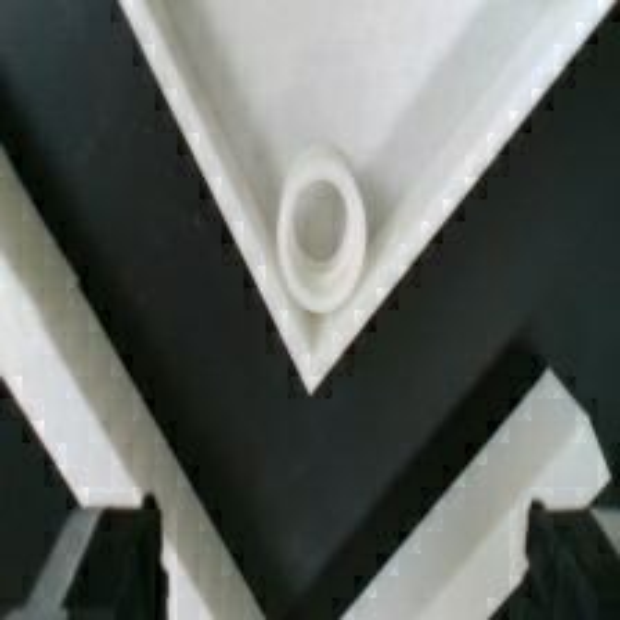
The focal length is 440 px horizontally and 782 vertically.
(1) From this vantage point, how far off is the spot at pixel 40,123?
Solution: around 0.178 meters
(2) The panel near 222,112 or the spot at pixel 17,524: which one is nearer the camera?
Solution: the panel near 222,112
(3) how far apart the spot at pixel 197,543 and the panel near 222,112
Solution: around 0.106 meters
